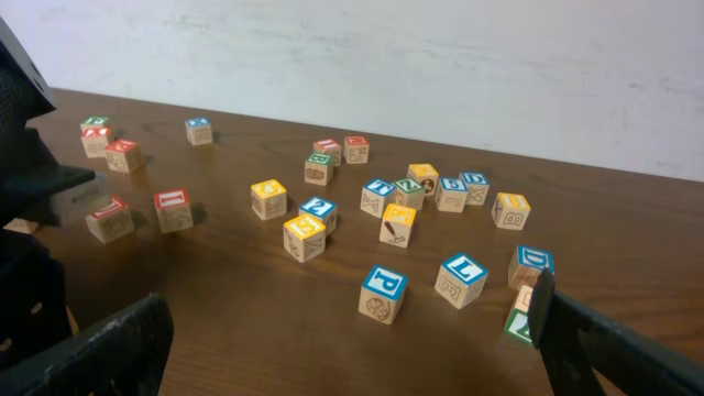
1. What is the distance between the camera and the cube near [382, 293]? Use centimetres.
27.9 cm
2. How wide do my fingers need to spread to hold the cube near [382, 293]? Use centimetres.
3.3 cm
